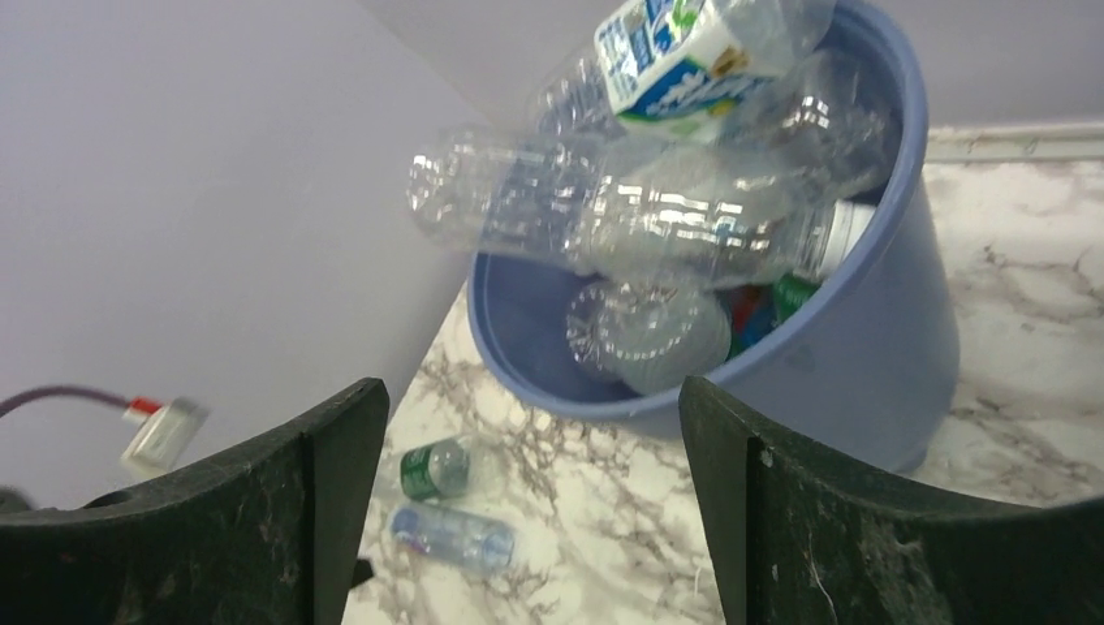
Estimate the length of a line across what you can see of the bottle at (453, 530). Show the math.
Physical span ≈ 5.6 cm
Edges: (443, 562), (460, 511)
Span in pixels = √((460 − 443)² + (562 − 511)²) = 54 px
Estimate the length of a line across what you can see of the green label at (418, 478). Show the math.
Physical span ≈ 5.6 cm
Edges: (414, 450), (422, 498)
Span in pixels = √((422 − 414)² + (498 − 450)²) = 49 px
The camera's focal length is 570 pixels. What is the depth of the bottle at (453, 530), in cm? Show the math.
Distance = focal length × physical span / span in pixels = 570 × 5.6 / 54 = 59.1 cm
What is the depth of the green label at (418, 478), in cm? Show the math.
Distance = focal length × physical span / span in pixels = 570 × 5.6 / 49 = 65.1 cm
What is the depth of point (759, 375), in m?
0.21
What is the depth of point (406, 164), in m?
0.84
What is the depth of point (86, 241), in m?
0.62
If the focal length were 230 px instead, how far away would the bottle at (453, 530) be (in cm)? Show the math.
Distance = focal length × physical span / span in pixels = 230 × 5.6 / 54 = 23.9 cm
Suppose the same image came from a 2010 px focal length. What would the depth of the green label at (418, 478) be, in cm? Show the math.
Distance = focal length × physical span / span in pixels = 2010 × 5.6 / 49 = 229.7 cm
